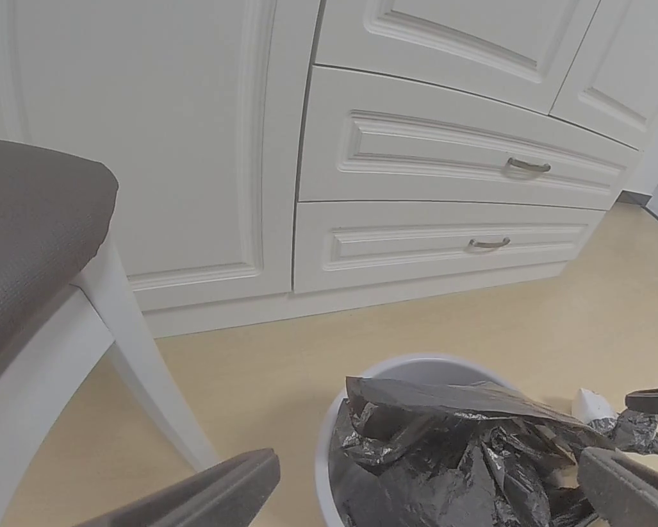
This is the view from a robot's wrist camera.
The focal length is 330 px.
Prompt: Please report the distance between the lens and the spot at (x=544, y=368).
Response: about 58.7 cm

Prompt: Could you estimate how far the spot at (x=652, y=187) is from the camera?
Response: about 156.9 cm

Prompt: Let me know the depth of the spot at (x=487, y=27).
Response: about 35.1 cm

